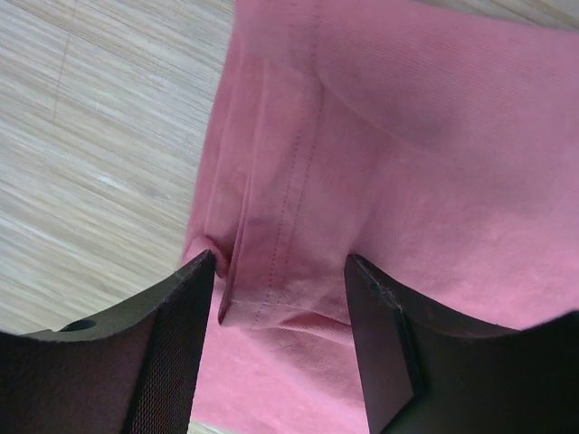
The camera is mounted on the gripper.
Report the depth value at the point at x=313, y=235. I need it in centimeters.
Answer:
14.1 cm
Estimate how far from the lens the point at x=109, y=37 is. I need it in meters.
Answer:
0.130 m
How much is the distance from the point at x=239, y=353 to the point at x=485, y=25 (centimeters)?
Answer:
16.8 cm
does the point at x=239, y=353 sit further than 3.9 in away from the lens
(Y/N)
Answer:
Y
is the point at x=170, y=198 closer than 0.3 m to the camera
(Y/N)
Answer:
Y
